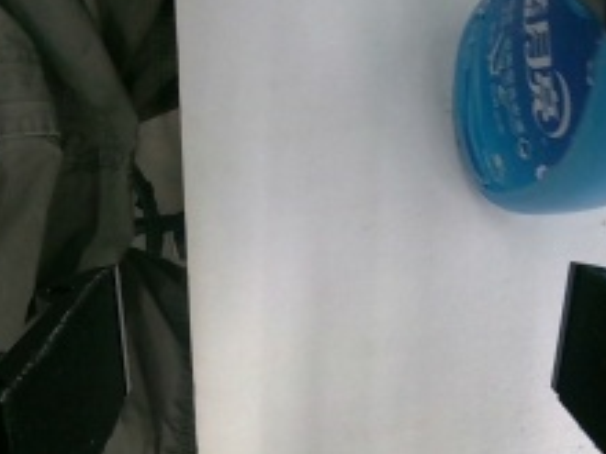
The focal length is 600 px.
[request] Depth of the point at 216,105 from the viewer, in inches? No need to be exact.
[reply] 11 in
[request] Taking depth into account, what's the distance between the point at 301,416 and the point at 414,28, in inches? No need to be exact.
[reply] 7 in
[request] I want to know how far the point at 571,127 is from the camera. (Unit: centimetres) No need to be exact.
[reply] 18 cm
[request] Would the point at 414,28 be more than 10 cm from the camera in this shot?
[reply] yes
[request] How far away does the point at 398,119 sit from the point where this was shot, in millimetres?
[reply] 271 mm
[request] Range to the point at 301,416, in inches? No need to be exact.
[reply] 10 in
